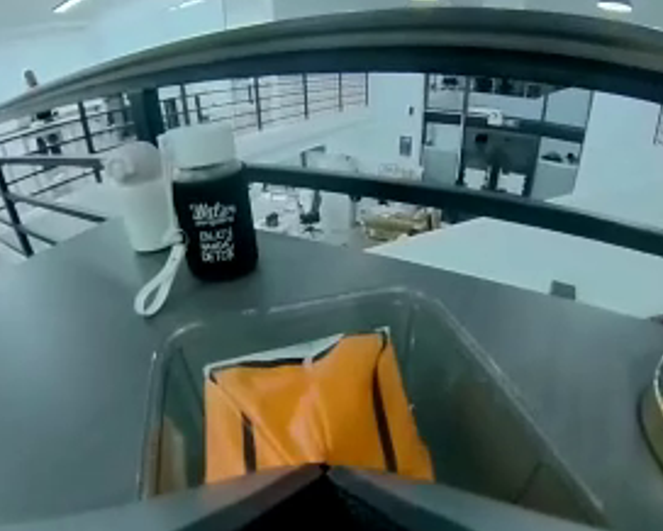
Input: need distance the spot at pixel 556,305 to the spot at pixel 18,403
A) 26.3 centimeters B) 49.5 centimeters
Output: B
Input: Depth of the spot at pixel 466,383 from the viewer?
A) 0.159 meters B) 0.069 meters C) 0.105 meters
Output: A
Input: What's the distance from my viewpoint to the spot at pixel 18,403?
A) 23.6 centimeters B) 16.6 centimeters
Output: A
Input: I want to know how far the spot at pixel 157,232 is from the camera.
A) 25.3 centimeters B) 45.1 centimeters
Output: B
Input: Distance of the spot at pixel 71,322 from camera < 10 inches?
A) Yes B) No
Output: B
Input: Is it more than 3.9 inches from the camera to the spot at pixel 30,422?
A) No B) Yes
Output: B
